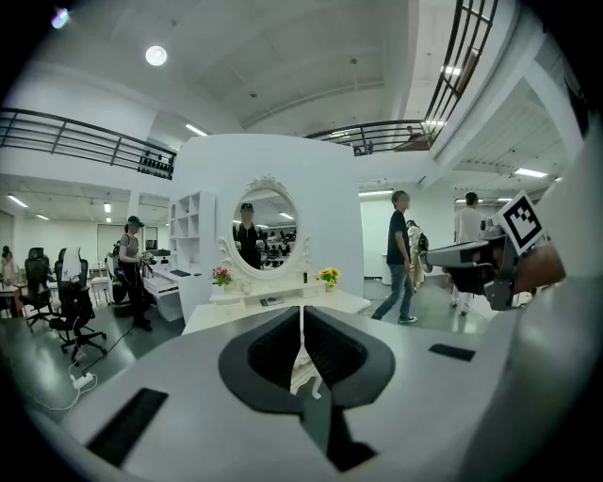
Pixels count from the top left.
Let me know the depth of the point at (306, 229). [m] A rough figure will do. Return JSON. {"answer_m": 1.12}
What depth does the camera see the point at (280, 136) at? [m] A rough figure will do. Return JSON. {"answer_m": 1.50}
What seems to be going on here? A gripper is being held or positioned in front of a vanity table, but it's not clear what it is about to do.
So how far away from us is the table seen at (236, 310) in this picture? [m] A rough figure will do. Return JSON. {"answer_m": 0.70}
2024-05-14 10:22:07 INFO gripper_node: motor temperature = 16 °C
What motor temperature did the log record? 16 °C
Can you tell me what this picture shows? A fisheye view over a gripper's dark jaws shows a white vanity with a mirror in a large, bright indoor space, with several people and office chairs around it.
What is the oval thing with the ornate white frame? A mirror
